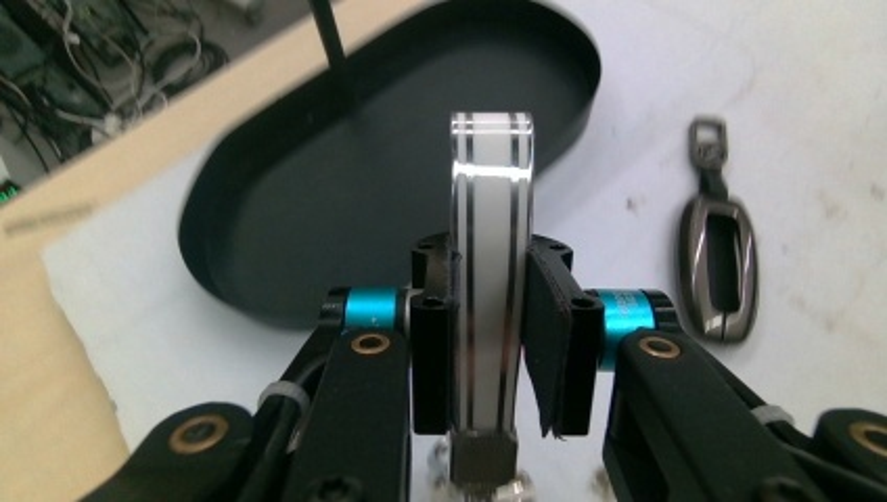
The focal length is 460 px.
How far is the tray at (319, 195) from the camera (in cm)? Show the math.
True span ≈ 30.0 cm
Opposite edges: (202, 285), (583, 31)
Span in the image = √((583 − 202)² + (285 − 31)²) = 458 px
Depth = focal length × true span / span in the image = 460 × 30.0 / 458 = 30.1 cm
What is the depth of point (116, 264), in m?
0.29
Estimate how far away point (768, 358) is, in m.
0.23
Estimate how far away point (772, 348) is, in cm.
23.6
